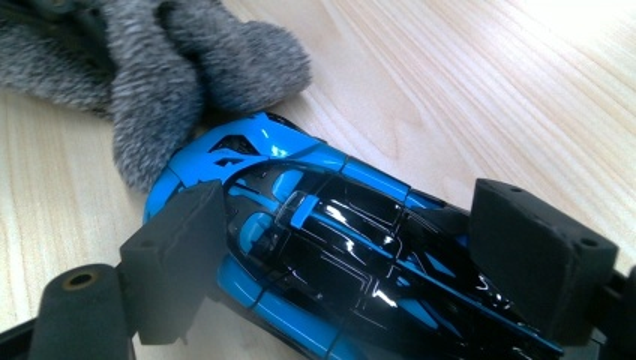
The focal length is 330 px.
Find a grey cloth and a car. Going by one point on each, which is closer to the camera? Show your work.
Grey cloth: at (197, 59), depth ≈ 12.5 cm
Car: at (345, 266), depth ≈ 8.9 cm
Compare the depths: 8.9 < 12.5
Closer: car
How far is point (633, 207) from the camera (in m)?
0.137
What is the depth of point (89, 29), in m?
0.117
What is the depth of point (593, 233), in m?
0.062
